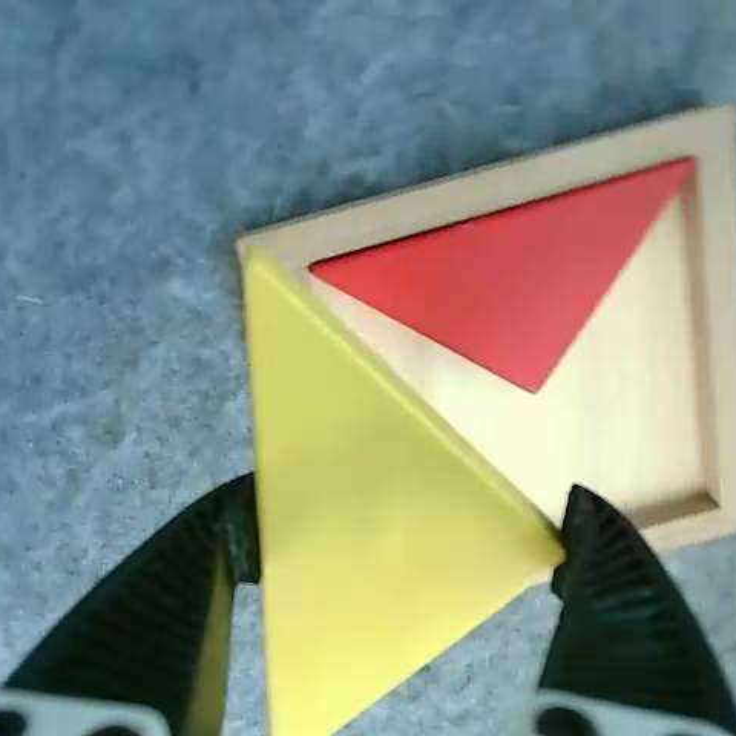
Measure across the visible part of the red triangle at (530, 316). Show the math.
Actual size ≈ 4.5 cm
Edge pixels: (500, 210), (547, 376)
Apparent size = √((547 - 500)² + (376 - 210)²) = 173 px
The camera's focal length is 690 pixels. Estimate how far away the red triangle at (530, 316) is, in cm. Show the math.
Depth = focal length × actual size / apparent size = 690 × 4.5 / 173 = 17.9 cm
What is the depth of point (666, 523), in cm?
20.2
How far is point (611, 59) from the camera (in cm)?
16.3
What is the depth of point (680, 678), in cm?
8.0
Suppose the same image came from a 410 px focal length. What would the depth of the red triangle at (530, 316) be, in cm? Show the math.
Depth = focal length × actual size / apparent size = 410 × 4.5 / 173 = 10.7 cm
